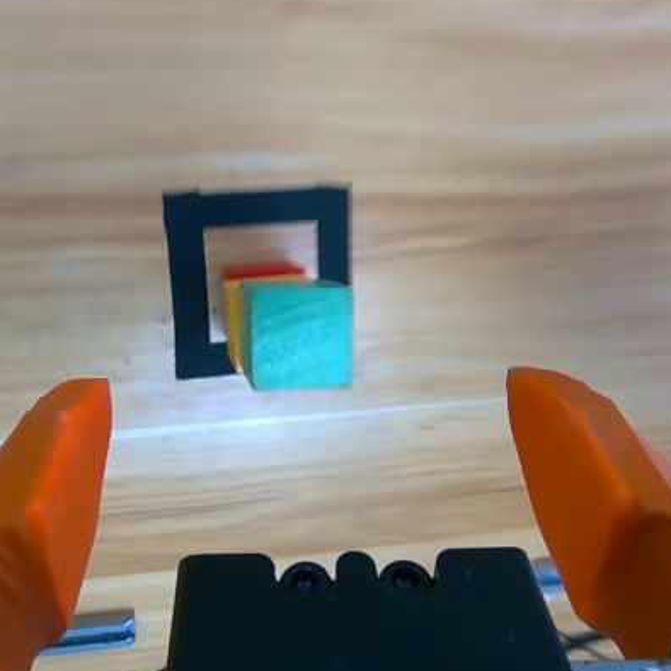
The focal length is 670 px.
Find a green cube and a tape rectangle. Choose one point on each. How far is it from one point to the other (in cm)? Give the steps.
Green cube: at (297, 334), depth ≈ 26.2 cm
Tape rectangle: at (193, 286), depth ≈ 37.1 cm
Gap in the image plane ≈ 6.1 cm
Depth gap = 37.1 - 26.2 = 10.9 cm
Straight-line distance = √(gap in the image plane² + depth gap²) = √(6.1² + 10.9²) = 12.5 cm
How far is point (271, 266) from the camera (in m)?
0.375
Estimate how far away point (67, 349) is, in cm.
36.8
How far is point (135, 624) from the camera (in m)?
0.401
